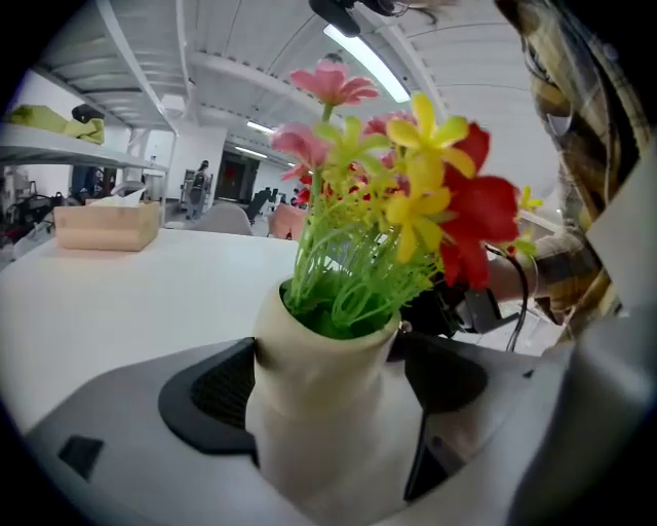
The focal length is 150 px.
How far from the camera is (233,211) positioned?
3.000 ft

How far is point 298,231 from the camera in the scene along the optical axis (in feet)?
8.71

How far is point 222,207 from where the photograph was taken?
875mm

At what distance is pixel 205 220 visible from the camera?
82.0cm

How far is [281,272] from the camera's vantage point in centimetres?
32.4

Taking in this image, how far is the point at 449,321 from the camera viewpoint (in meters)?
0.16

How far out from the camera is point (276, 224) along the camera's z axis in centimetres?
244.4
